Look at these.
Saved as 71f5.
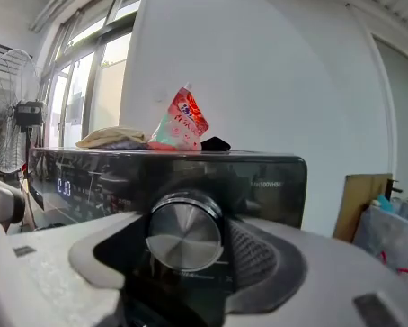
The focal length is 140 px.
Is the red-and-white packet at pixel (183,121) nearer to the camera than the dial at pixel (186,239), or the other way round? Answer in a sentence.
The dial is closer.
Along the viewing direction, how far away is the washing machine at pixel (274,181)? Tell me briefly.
About 4.1 inches.
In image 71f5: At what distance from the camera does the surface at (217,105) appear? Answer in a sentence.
It's about 33.2 inches away.
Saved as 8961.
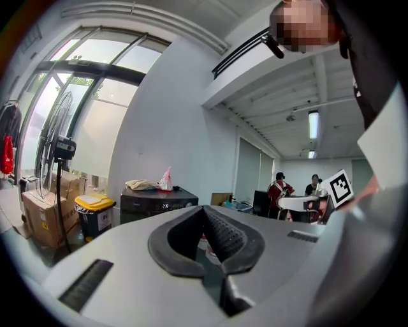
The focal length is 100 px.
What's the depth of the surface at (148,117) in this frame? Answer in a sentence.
The depth is 50.0 inches.
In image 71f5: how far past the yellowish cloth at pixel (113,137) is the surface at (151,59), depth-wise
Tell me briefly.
Close to 20.5 inches.
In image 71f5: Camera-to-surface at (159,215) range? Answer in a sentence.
That's 3.6 inches.
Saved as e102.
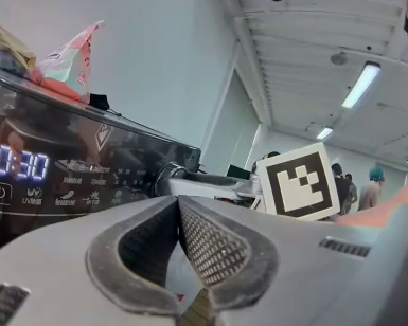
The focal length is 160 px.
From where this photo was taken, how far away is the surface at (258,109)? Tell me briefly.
158.2 inches or so.
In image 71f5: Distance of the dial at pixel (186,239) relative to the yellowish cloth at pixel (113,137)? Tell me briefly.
roughly 15.9 inches
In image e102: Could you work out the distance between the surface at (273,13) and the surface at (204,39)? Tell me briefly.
42.9 inches or so.
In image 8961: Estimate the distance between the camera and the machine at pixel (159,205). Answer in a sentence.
I'd say 25.0 inches.
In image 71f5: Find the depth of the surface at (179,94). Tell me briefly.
Somewhere near 15.8 inches.
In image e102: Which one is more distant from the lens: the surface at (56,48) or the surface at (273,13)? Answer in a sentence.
The surface at (273,13) is farther.
